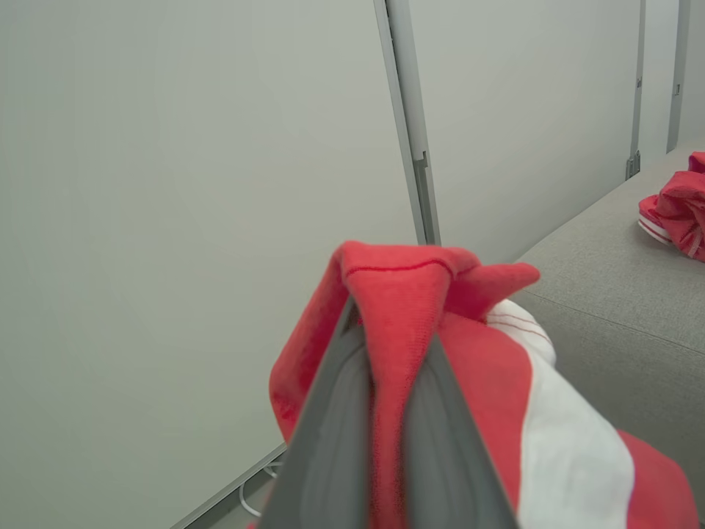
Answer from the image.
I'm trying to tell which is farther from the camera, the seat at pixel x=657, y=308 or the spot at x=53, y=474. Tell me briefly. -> The spot at x=53, y=474, I'd say.
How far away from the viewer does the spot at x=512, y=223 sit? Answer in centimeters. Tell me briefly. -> About 97.3cm.
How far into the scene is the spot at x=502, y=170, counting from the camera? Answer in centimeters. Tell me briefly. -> Around 88.6cm.
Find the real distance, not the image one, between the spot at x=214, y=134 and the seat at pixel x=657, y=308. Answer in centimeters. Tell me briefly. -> 61.8cm
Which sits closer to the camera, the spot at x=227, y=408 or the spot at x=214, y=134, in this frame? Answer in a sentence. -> I'd say the spot at x=214, y=134.
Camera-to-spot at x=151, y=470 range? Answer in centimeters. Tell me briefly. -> Roughly 59.6cm from the viewpoint.
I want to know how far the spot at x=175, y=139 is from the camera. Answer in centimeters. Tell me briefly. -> Roughly 49.8cm.
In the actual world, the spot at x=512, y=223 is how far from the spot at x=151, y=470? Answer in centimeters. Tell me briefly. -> Somewhere around 96.5cm.
